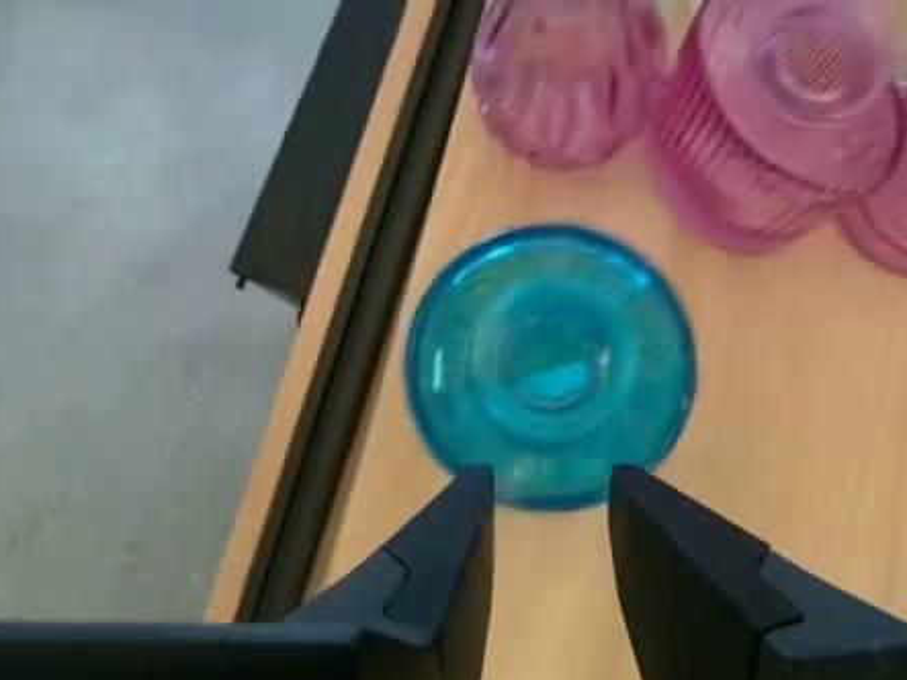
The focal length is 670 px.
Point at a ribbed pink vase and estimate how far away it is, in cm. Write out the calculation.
Location: (566, 52)
Endpoints: (473, 83), (660, 83)
Apparent span = 660 − 473 = 187 px
Actual span ≈ 5.4 cm
Depth = focal length × actual span ÷ apparent span = 670 × 5.4 ÷ 187 = 19.3 cm
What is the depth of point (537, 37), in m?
0.178
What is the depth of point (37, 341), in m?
1.125
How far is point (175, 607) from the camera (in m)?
1.091
